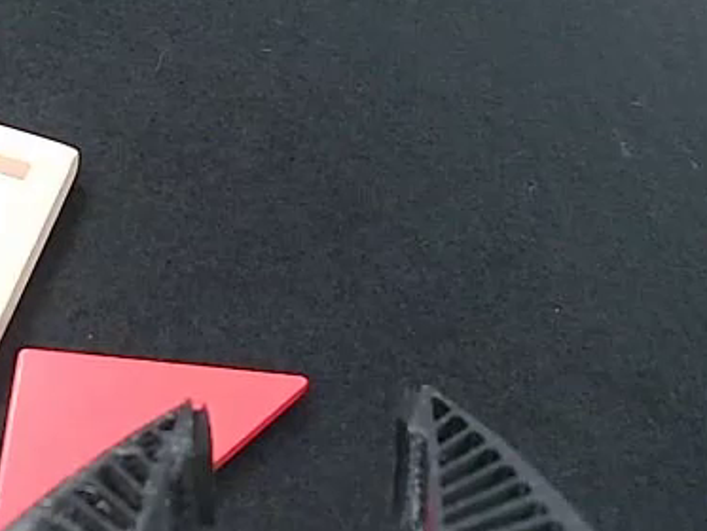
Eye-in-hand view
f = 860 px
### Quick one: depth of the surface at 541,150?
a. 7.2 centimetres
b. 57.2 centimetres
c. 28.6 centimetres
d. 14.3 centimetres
c

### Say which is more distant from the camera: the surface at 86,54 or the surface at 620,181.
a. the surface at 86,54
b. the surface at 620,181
b

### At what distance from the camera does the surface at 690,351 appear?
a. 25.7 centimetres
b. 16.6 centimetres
a

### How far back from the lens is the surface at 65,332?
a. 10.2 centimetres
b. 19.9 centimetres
b

